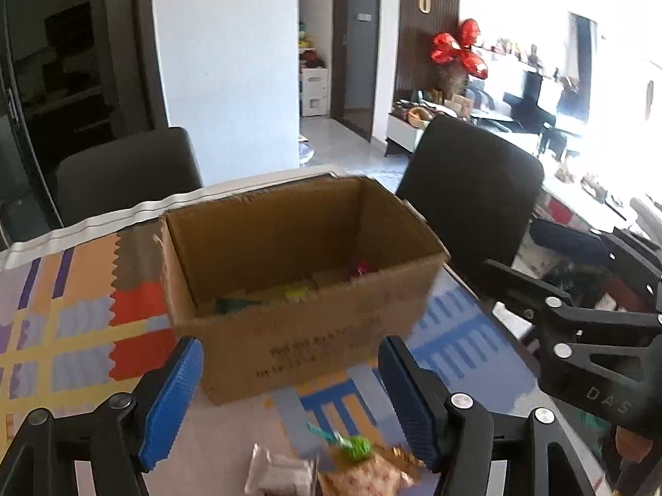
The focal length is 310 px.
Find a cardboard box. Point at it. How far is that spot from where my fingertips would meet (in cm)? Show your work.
Where the fingertips would meet: at (289, 341), depth ≈ 13.1 cm
Cardboard box: at (292, 237), depth ≈ 35.9 cm
Ahead = object depth - fingertip depth = 35.9 - 13.1 = 22.8 cm
Right of the fingertips ≈ 0.3 cm
Down from the fingertips ≈ -6.1 cm
Distance = sqrt(ahead^2 + right^2 + down^2) = sqrt(22.8^2 + 0.3^2 + (-6.1)^2) = 23.6 cm
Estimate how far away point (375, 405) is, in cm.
29.0
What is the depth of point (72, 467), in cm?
5.7
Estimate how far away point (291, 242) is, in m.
0.364
